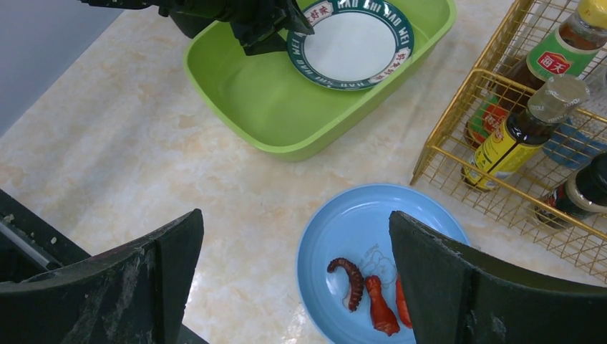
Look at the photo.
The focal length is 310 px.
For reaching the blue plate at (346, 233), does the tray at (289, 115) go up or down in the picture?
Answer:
down
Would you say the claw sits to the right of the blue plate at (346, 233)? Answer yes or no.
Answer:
no
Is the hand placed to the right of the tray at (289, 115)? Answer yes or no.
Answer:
yes
